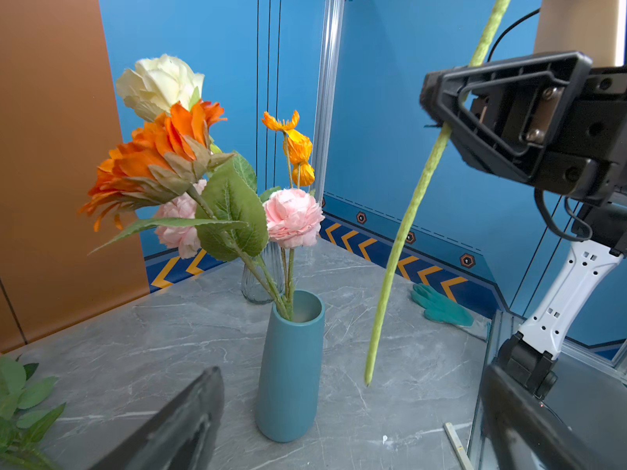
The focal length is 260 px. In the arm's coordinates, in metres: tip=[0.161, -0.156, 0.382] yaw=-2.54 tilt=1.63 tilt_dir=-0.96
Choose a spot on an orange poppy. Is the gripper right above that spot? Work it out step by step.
Orange poppy: at (149, 170)
Where the gripper would land: below the image
Error right in the image ≈ -0.126 m
Error up in the image ≈ 0.092 m
Image right, in the arm's axes = (cos(yaw), sin(yaw)) = (cos(-2.54), sin(-2.54)) = (-0.824, -0.566)
Image up, in the arm's axes = (-sin(yaw), cos(yaw)) = (0.566, -0.824)
Move = error right × image right + error up × image up = -0.126 × (-0.824, -0.566) + 0.092 × (0.566, -0.824) = (0.156, -0.004) m
New position = tip + move = (0.161, -0.156) + (0.156, -0.004) = (0.317, -0.160) m
Length of the move = √(0.156² + (-0.004)²) = 0.156 m
Lined up (within 0.02 m)? 0.156 ≥ 0.02, so no
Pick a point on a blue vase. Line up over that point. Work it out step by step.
Blue vase: at (293, 346)
Where the gripper would land: below the image
Error right in the image ≈ -0.044 m
Error up in the image ≈ 0.190 m
Image right, in the arm's axes = (cos(yaw), sin(yaw)) = (cos(-2.54), sin(-2.54)) = (-0.824, -0.566)
Image up, in the arm's axes = (-sin(yaw), cos(yaw)) = (0.566, -0.824)
Move = error right × image right + error up × image up = -0.044 × (-0.824, -0.566) + 0.190 × (0.566, -0.824) = (0.144, -0.132) m
New position = tip + move = (0.161, -0.156) + (0.144, -0.132) = (0.305, -0.288) m
Length of the move = √(0.144² + (-0.132)²) = 0.195 m
Lined up before moving (within 0.02 m)? 0.195 ≥ 0.02, so no
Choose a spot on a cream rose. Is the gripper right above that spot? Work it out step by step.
Cream rose: at (163, 84)
Where the gripper would land: below the image
Error right in the image ≈ -0.181 m
Error up in the image ≈ 0.202 m
Image right, in the arm's axes = (cos(yaw), sin(yaw)) = (cos(-2.54), sin(-2.54)) = (-0.824, -0.566)
Image up, in the arm's axes = (-sin(yaw), cos(yaw)) = (0.566, -0.824)
Move = error right × image right + error up × image up = -0.181 × (-0.824, -0.566) + 0.202 × (0.566, -0.824) = (0.263, -0.064) m
New position = tip + move = (0.161, -0.156) + (0.263, -0.064) = (0.424, -0.220) m
Length of the move = √(0.263² + (-0.064)²) = 0.271 m
Lined up (within 0.02 m)? 0.271 ≥ 0.02, so no
